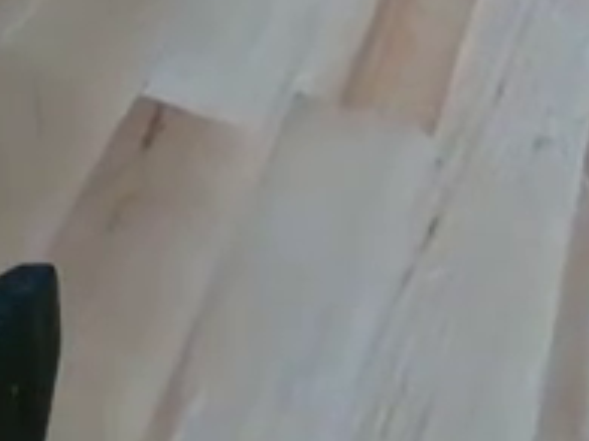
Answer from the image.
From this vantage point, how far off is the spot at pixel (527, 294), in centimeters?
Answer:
26.9
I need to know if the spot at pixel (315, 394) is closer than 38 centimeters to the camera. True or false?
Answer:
True
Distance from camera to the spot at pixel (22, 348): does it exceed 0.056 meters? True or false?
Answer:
True
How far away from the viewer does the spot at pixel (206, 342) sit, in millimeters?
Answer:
250
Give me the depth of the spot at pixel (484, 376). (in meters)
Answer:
0.255
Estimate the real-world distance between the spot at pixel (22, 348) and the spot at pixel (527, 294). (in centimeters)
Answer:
19.7
